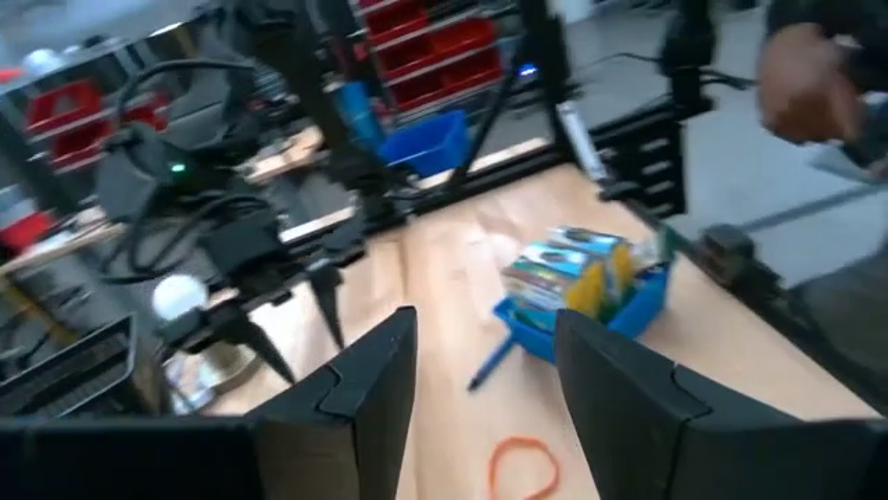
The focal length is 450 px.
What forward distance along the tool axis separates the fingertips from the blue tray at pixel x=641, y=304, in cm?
Measured along the approach axis, the fingertips are short of the blue tray at pixel x=641, y=304 by 27.2cm.
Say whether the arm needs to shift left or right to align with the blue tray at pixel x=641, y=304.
With respect to the fingers, the blue tray at pixel x=641, y=304 is located on the right.
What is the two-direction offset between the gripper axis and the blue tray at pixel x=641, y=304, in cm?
The in-plane displacement from the gripper axis to the blue tray at pixel x=641, y=304 amounts to 16.5cm right and 12.7cm down.
